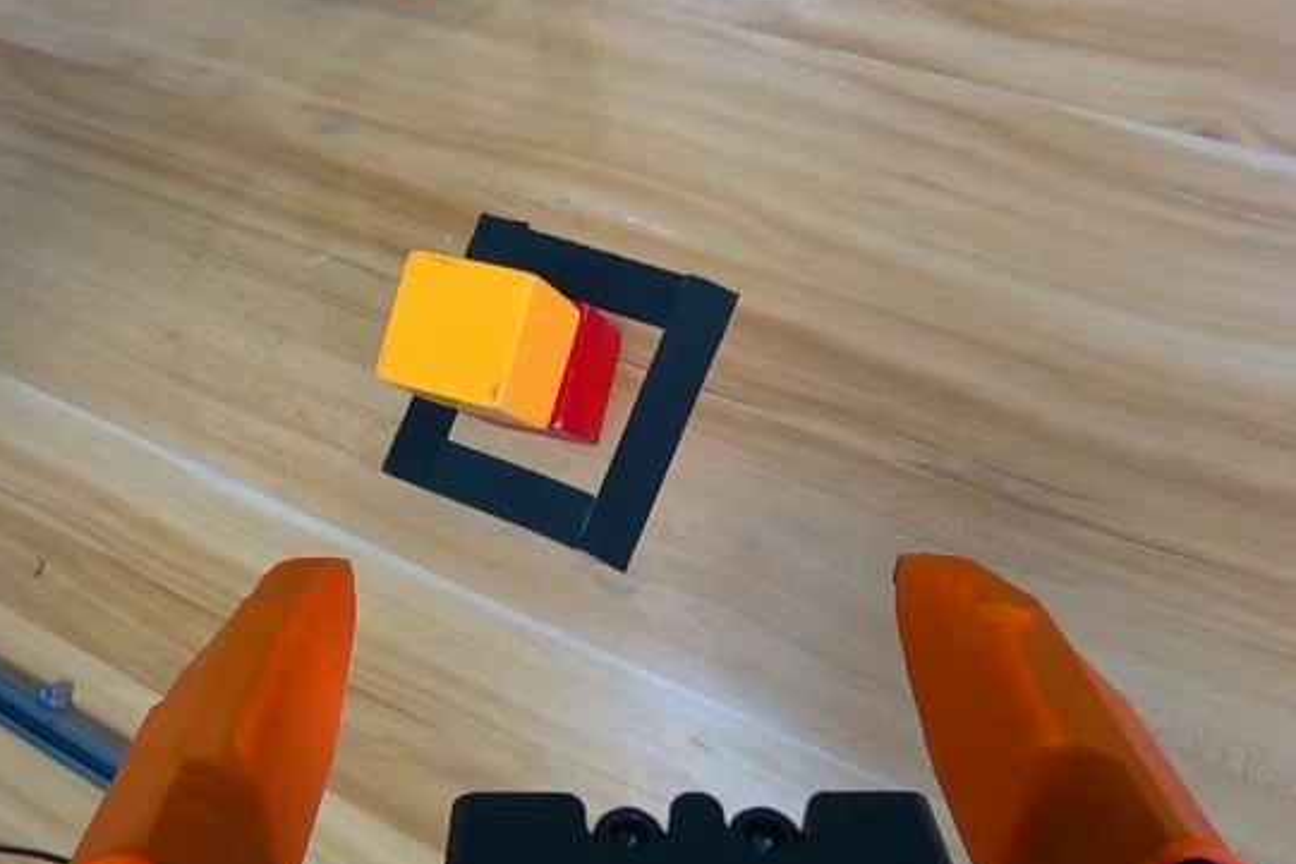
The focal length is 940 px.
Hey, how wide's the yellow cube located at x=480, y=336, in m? I'd put it at 0.052 m.
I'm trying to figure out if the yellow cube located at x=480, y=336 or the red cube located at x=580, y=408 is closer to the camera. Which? The yellow cube is in front.
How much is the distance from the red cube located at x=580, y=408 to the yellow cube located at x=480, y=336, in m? Approximately 0.058 m.
